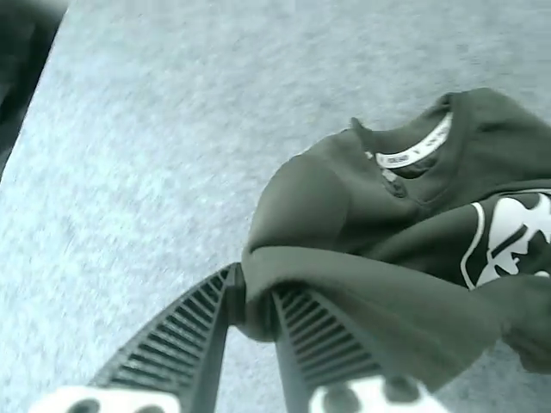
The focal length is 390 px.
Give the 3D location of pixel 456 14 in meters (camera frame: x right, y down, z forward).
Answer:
(0.160, -0.169, 0.342)

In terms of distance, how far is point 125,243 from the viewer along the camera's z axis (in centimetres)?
36.1

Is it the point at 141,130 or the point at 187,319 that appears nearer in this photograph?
the point at 187,319

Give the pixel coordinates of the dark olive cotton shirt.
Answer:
(388, 249)

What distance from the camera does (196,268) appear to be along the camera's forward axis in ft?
1.119

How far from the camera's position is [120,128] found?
15.26 inches

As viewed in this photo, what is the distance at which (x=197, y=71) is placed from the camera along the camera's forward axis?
38.4 cm

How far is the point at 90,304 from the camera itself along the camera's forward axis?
354mm

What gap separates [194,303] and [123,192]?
29.1 centimetres

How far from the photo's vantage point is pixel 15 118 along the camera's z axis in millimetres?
436

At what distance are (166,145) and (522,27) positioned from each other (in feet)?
1.079

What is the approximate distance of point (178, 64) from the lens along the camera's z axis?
39.1 centimetres

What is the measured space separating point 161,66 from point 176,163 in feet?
0.350

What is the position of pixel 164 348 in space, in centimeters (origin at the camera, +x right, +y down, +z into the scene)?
(-2.6, 3.3, 9.1)

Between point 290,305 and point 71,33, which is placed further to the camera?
point 71,33

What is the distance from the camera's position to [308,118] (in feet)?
1.145

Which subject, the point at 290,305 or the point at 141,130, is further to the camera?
the point at 141,130
